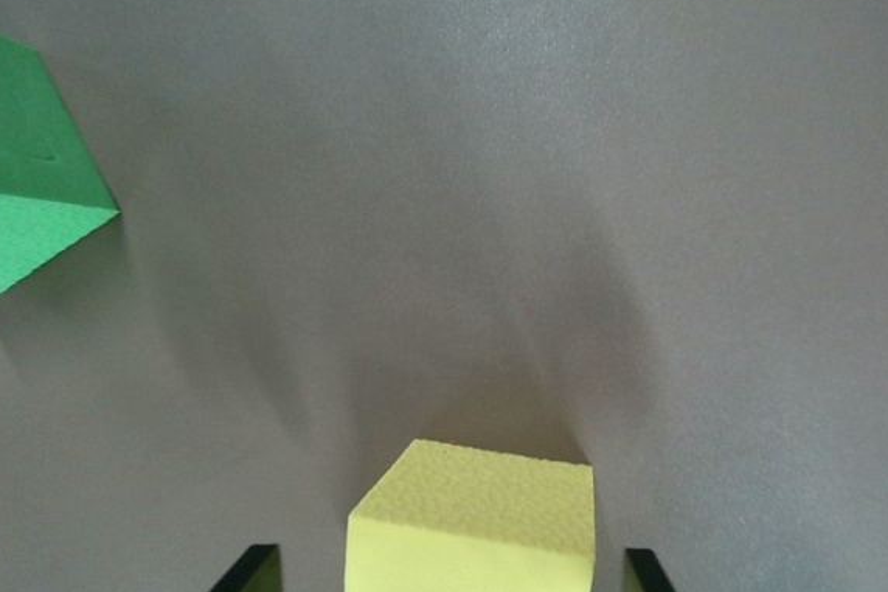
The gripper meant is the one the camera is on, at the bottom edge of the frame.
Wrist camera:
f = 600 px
**alignment move for the green block at 47,193?
A. right: 12.3 centimetres; down: 11.0 centimetres
B. left: 12.3 centimetres; up: 11.0 centimetres
C. right: 12.3 centimetres; up: 11.0 centimetres
D. left: 12.3 centimetres; down: 11.0 centimetres**
B. left: 12.3 centimetres; up: 11.0 centimetres

**teleop check: sideways distance from claw to the yellow block at 472,543 (centimetres)?**
Right: 0.6 centimetres.

**Would the jaws have to travel up or down in the wrist-cam image to be aimed directly at the yellow block at 472,543?
A. up
B. down**
A. up

